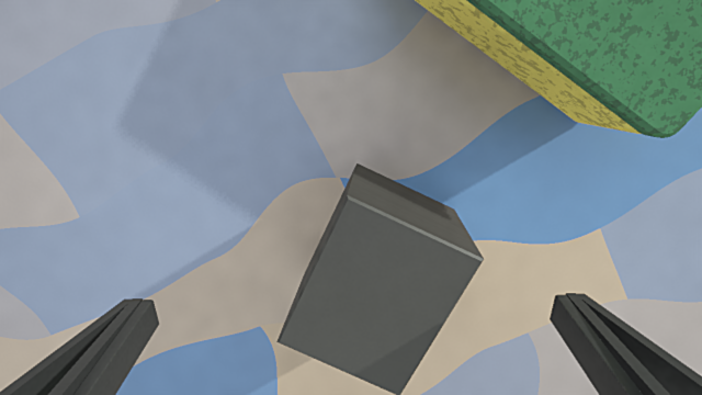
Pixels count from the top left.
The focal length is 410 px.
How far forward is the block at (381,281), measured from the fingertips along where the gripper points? Approximately 0.4 in
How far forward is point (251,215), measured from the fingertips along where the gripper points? Approximately 2.0 in
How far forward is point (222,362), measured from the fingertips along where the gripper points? Approximately 1.7 in
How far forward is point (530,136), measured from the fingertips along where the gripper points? Approximately 1.9 in
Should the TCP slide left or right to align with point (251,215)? Left
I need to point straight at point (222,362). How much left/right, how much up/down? 1.8 in left, 2.3 in down
